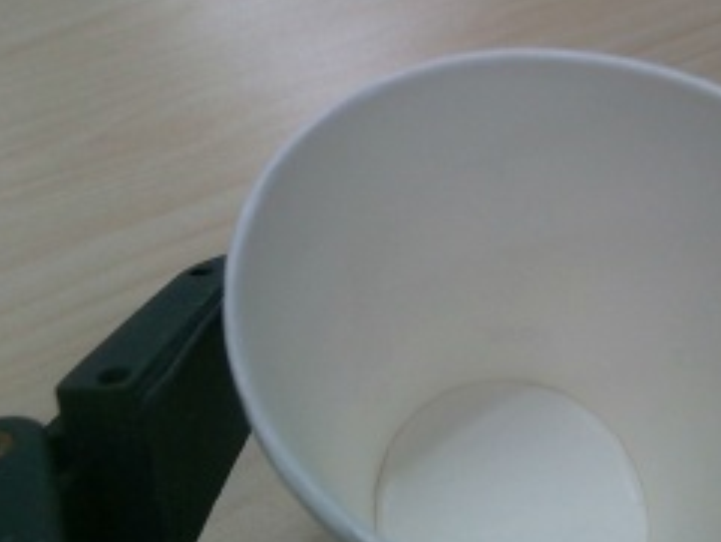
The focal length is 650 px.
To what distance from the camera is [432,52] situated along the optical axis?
0.768ft

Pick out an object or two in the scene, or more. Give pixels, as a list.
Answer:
- cup [569, 333]

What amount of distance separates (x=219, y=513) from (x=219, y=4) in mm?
202

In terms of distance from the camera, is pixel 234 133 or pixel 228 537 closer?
pixel 228 537

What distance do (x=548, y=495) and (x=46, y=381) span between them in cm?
11.5

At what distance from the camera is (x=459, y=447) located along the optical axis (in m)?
0.114

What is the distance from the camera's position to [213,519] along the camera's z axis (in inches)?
5.33

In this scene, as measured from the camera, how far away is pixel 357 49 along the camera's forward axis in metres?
0.238

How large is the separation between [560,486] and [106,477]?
7.1 cm

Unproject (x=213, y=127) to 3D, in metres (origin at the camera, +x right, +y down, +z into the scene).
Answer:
(-0.046, -0.046, 0.214)

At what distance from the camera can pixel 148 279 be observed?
0.575 ft

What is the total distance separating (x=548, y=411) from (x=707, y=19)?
0.205 m

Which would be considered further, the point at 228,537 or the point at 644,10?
the point at 644,10

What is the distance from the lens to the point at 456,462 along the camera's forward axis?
11.2 centimetres

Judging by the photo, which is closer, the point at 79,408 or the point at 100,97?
the point at 79,408

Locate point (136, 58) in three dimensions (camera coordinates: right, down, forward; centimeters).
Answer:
(-7.9, -7.6, 24.1)

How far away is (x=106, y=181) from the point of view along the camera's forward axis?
201 millimetres

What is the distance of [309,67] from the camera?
9.15 inches
